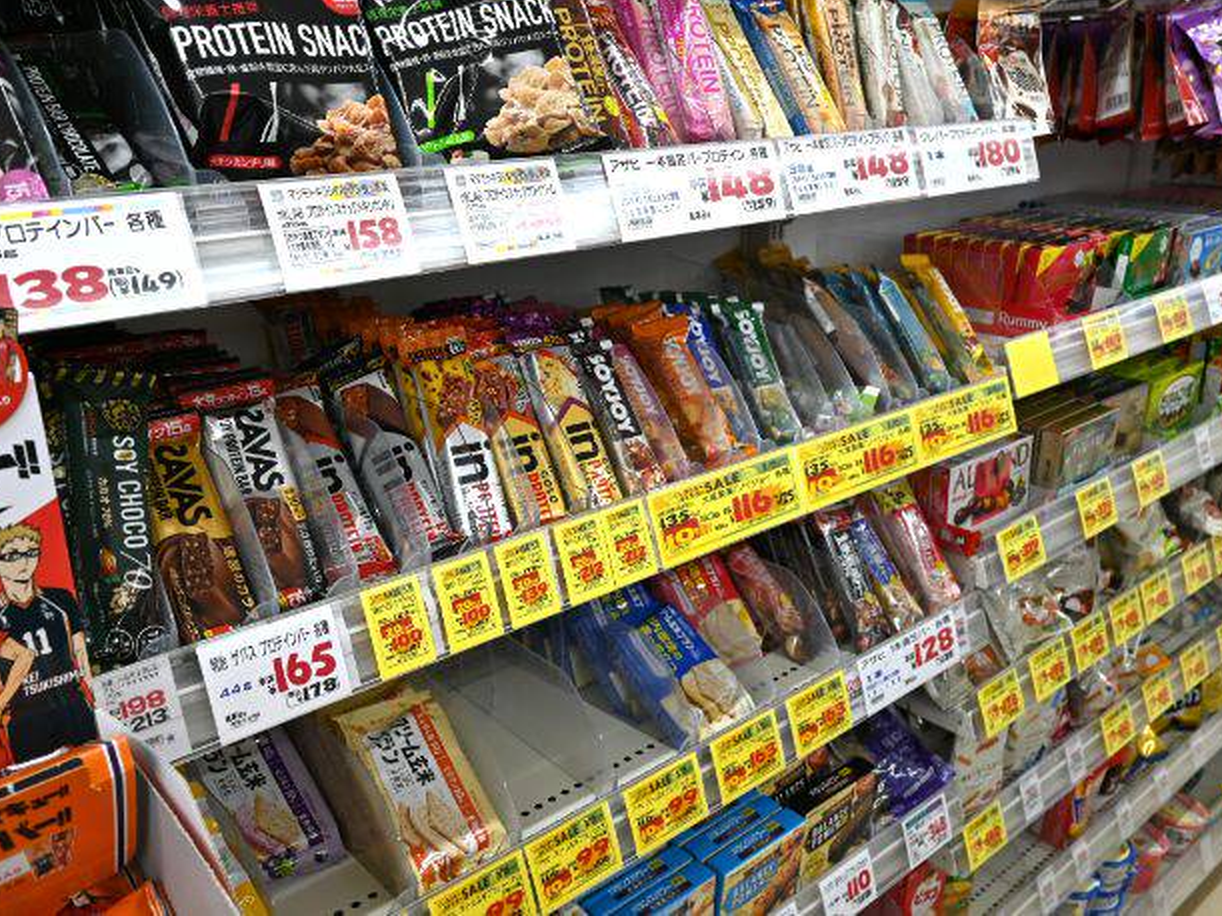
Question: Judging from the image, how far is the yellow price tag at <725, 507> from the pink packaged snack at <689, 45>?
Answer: 31.2cm

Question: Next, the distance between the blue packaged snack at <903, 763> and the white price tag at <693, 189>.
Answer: 55.3cm

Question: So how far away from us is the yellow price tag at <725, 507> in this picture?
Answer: 82.5cm

